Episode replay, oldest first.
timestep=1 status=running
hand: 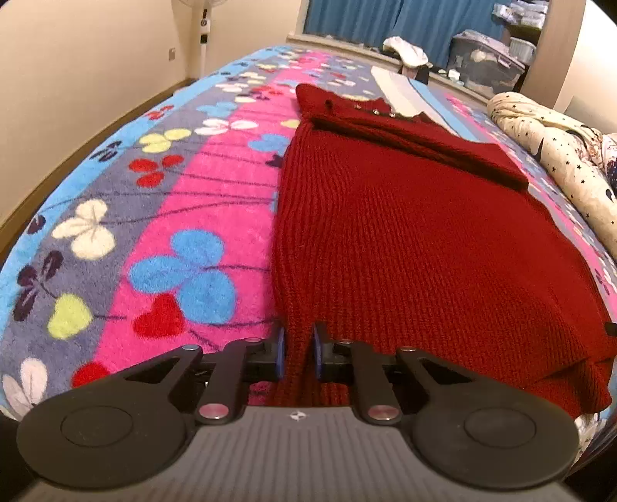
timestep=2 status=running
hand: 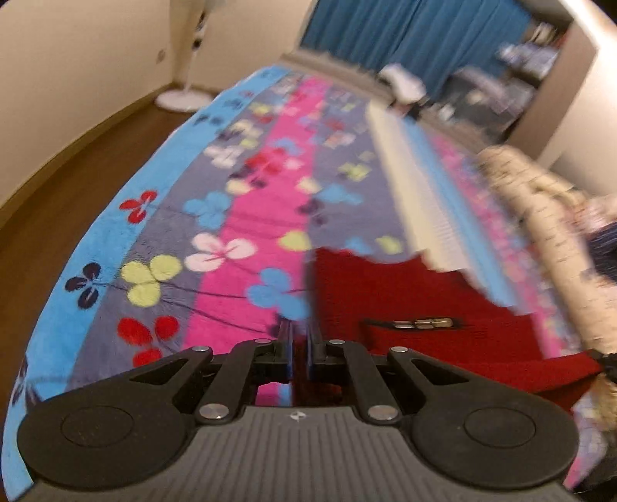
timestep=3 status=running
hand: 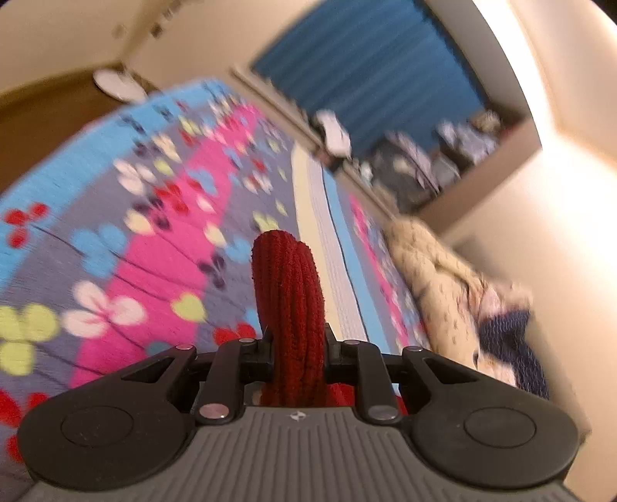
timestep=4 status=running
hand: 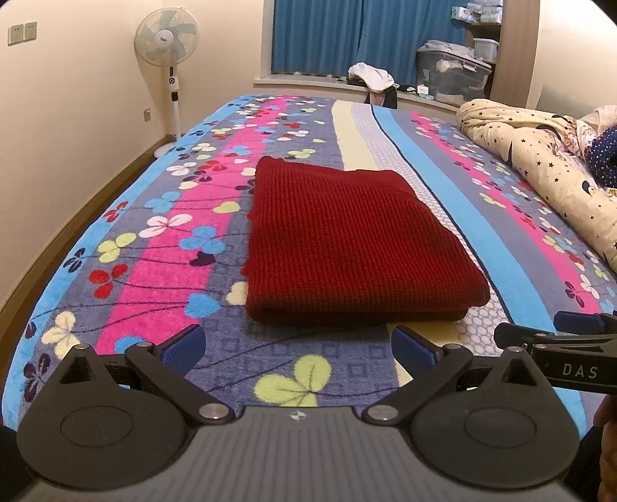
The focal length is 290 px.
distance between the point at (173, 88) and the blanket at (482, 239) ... 1.99 metres
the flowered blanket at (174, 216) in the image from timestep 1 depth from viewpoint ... 0.21 metres
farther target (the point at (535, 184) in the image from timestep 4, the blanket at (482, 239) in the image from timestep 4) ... the point at (535, 184) in the image from timestep 4
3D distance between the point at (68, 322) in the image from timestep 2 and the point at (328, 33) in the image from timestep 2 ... 2.61 metres
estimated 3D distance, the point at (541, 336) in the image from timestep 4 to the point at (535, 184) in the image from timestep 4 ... 0.98 metres
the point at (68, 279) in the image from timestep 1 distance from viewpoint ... 0.15 metres
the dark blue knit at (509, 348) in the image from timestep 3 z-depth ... 1.12 metres
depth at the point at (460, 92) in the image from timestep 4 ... 1.76 metres
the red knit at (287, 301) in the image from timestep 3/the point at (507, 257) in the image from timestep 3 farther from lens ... the point at (507, 257) in the image from timestep 3
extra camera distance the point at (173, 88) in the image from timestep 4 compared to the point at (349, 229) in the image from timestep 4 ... 1.26 metres
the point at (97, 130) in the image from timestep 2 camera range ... 1.08 metres
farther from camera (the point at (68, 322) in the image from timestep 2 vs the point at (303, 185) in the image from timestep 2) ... the point at (303, 185) in the image from timestep 2
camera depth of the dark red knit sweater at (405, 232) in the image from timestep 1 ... 0.24 metres
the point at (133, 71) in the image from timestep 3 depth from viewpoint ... 1.34 metres
